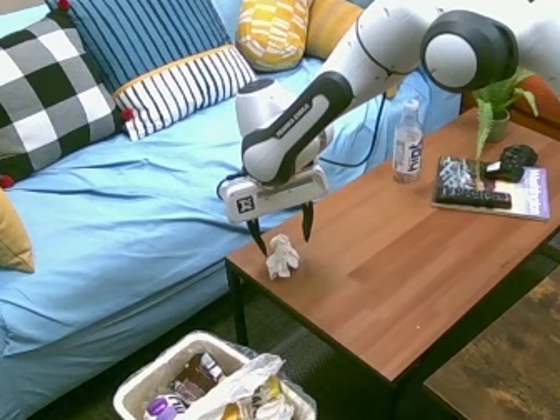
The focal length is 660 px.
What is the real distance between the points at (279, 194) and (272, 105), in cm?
19.2
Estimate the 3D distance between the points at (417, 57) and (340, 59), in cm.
11.2
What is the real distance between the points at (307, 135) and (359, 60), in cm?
14.1
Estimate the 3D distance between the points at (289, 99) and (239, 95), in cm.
8.6
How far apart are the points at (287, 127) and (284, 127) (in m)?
0.006
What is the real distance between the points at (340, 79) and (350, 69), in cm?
2.0
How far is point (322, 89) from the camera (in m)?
0.959
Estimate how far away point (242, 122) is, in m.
1.151
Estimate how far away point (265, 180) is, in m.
1.068
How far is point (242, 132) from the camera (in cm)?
116.4
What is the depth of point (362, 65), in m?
0.944
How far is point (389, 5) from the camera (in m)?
0.900
